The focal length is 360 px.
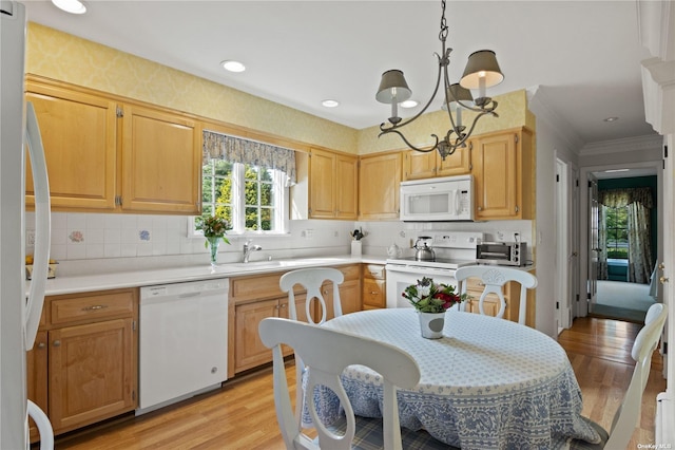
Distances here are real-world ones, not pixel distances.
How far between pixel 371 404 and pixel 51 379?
1.81 meters

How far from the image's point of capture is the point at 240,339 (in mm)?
2893

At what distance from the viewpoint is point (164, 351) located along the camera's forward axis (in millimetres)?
2426

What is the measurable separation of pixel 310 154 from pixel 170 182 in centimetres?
163

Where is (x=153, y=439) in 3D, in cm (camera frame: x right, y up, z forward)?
(-108, -125, 212)

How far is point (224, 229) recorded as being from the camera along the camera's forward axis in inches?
121

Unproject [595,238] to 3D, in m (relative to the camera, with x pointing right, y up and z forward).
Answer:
(3.98, -0.20, 5.59)

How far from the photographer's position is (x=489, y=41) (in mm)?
2389

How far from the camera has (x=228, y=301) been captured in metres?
2.79

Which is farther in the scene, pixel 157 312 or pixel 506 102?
pixel 506 102

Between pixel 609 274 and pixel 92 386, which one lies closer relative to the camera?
pixel 92 386

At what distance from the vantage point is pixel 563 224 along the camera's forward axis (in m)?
4.37

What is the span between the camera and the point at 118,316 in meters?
2.23

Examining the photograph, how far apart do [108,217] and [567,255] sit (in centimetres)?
488

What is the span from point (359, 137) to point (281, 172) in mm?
1188

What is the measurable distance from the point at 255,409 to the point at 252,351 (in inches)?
21.9

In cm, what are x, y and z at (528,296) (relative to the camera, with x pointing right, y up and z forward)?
(170, -63, 323)

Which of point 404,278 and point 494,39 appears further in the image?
point 404,278

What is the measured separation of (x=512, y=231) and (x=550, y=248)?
582 millimetres

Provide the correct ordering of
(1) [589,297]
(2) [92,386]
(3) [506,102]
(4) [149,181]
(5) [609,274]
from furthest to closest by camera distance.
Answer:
(5) [609,274] → (1) [589,297] → (3) [506,102] → (4) [149,181] → (2) [92,386]

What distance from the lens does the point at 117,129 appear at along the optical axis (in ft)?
8.16

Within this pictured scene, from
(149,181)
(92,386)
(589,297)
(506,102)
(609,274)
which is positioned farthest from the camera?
(609,274)

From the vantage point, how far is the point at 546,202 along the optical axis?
3.71m
